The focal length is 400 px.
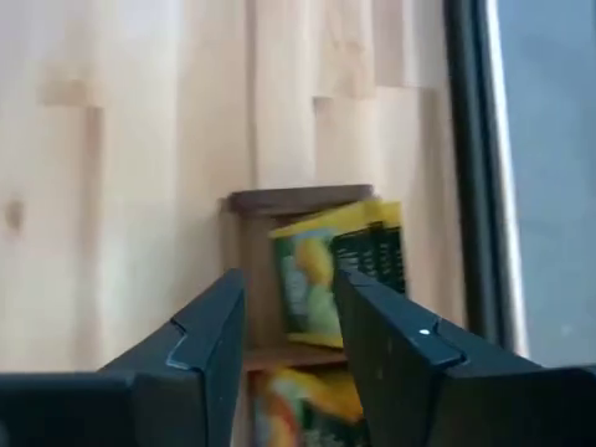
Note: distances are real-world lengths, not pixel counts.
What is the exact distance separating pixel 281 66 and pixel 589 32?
5.096 ft

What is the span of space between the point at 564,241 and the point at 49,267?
141.6 cm

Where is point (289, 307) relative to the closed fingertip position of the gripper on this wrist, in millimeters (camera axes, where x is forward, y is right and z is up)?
(118, -6, -29)

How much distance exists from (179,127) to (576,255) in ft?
4.549

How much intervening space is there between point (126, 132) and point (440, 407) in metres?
0.233

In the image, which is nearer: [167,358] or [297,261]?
[167,358]

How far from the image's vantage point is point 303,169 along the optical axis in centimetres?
25.9

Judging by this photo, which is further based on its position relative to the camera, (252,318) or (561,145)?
(561,145)

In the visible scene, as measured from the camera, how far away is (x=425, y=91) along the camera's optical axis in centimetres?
28.3

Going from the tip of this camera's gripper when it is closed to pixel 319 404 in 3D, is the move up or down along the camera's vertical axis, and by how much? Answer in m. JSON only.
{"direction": "down", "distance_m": 0.061}

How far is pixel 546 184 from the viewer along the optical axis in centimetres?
128.8

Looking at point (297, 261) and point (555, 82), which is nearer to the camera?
point (297, 261)

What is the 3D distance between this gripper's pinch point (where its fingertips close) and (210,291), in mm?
30

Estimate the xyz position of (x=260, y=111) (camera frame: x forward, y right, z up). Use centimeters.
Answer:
(25.8, -2.5, 7.2)

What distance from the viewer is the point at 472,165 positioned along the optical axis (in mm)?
268

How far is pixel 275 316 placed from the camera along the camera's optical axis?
0.789ft

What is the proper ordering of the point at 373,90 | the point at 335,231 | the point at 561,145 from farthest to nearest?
1. the point at 561,145
2. the point at 373,90
3. the point at 335,231

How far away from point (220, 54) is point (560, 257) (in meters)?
1.327

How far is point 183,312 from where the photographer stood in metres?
0.076

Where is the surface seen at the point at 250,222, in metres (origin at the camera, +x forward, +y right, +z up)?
(0.246, -0.030, 0.000)

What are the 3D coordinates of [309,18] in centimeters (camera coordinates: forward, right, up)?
(27.3, 0.7, 13.9)

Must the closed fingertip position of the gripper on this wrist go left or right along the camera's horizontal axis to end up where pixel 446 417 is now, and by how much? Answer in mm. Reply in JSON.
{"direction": "right", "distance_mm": 21}

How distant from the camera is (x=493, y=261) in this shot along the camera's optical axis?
26.0 centimetres

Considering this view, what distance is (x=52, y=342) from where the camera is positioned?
217 millimetres

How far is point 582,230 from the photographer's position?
4.259ft

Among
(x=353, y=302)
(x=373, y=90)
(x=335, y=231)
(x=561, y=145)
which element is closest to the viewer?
(x=353, y=302)

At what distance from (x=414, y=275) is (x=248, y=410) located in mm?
132
